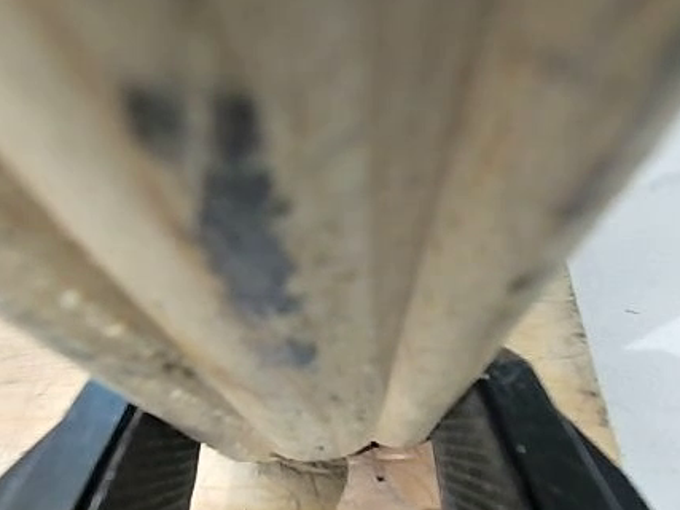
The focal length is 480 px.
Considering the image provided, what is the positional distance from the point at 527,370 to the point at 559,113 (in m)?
0.04

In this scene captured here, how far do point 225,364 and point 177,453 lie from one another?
27mm

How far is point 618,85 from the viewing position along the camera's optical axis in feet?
0.12

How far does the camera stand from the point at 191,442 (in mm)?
77

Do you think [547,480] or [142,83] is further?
[547,480]

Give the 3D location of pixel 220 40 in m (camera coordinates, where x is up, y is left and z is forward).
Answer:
(0.014, 0.008, 0.033)

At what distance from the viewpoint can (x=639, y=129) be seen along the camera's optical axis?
0.04 m

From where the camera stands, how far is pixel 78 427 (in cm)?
6.1

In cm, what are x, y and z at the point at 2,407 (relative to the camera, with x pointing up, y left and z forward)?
(-4.5, 10.1, 13.8)

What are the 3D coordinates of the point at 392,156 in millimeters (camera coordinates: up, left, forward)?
(8, -4, 40)

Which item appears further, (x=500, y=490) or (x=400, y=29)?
(x=500, y=490)

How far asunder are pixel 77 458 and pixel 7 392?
0.11 meters

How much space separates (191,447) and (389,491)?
0.142 ft

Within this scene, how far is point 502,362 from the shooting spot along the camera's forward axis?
0.07 meters

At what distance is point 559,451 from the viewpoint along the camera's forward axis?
0.06 metres

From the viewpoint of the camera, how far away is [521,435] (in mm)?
60

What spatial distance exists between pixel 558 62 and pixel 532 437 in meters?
0.04

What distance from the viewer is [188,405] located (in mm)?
62

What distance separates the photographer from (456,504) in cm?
7.0

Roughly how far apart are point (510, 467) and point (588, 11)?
48 mm

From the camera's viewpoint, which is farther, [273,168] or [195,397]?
[195,397]
